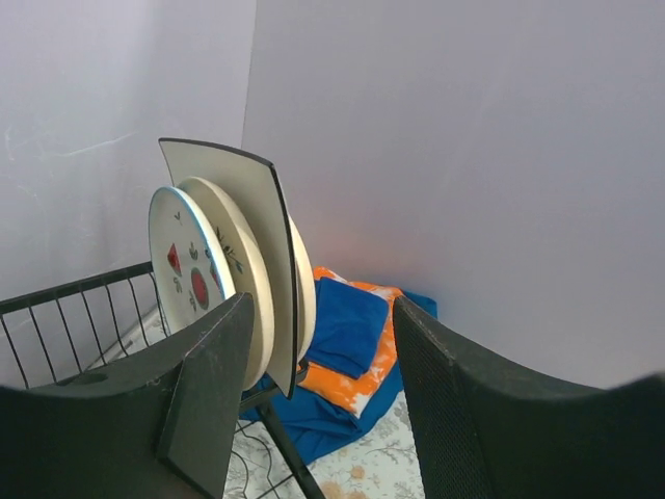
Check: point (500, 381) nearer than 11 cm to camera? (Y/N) Y
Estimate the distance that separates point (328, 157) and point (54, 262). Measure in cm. about 45.1 cm
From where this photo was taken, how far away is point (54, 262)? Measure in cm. about 49.0 cm
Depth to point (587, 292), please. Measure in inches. about 26.0 in
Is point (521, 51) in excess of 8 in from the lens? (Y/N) Y
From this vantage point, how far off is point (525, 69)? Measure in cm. about 53.5 cm
